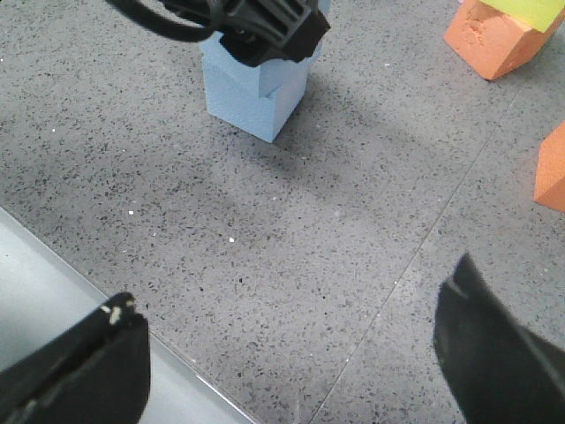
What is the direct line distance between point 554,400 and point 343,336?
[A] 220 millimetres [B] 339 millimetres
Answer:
[A]
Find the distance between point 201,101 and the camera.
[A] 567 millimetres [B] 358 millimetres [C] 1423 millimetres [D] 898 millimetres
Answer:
[B]
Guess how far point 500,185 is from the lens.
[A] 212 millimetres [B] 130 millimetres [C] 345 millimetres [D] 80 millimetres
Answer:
[C]
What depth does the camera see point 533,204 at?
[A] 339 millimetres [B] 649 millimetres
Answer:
[A]
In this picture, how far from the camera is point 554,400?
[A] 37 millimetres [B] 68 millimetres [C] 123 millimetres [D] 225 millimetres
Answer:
[B]
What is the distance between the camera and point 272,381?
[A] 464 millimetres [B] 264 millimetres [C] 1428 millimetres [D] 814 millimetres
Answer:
[B]
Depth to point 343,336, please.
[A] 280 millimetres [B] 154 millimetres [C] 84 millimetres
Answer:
[A]
